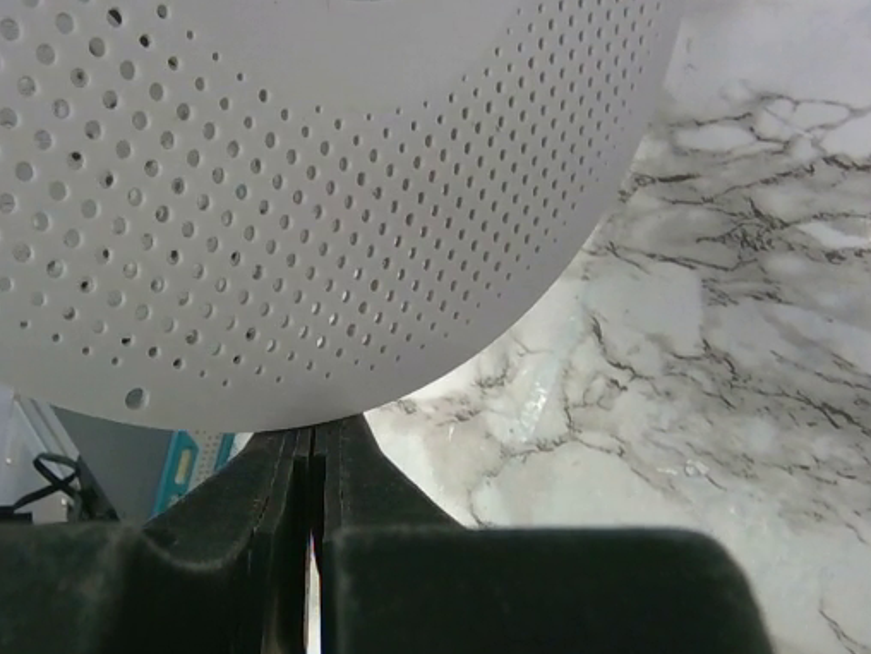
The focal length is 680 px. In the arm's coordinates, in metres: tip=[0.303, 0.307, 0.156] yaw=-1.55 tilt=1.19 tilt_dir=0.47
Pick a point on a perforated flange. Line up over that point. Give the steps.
Perforated flange: at (225, 165)
Where the gripper would land: (615, 407)
Gap right in the picture: about 0.036 m (as if seen from straight overhead; perspective puts the point's pixel left of the landing spot)
Gap up in the picture: about 0.034 m
Picture right, in the arm's axes = (cos(yaw), sin(yaw)) = (cos(-1.55), sin(-1.55)) = (0.021, -1.000)
Picture up, in the arm's axes = (-sin(yaw), cos(yaw)) = (1.000, 0.021)
Move = gap right * picture right + gap up * picture up = 0.036 * (0.021, -1.000) + 0.034 * (1.000, 0.021) = (0.035, -0.035) m
Goal = tip + move = (0.303, 0.307) + (0.035, -0.035) = (0.338, 0.272) m
Distance to move = sqrt(0.035^2 + (-0.035)^2) = 0.049 m
Lined up before moving (within 0.02 m)? 0.049 >= 0.02, so no
